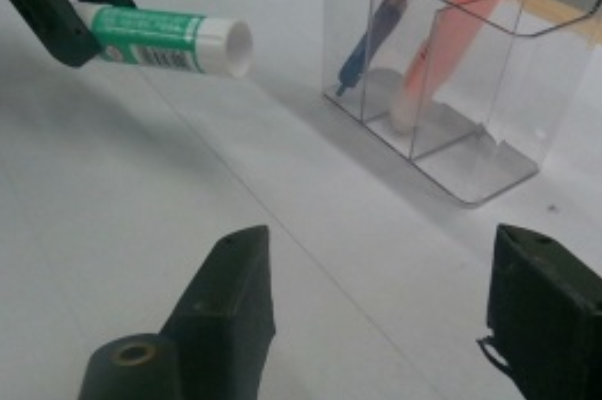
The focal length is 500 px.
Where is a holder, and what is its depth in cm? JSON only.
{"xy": [472, 132], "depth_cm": 21.6}
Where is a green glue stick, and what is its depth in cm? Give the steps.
Location: (184, 42)
Opposite edges: (90, 30), (252, 50)
Apparent span = √((252 − 90)² + (50 − 30)²) = 163 px
True span ≈ 7.4 cm
Depth = focal length × true span / apparent span = 500 × 7.4 / 163 = 22.7 cm
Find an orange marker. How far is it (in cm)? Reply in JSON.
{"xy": [421, 74], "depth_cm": 22.5}
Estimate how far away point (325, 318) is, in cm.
19.4
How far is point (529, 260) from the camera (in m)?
0.086
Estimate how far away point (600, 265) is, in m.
0.219
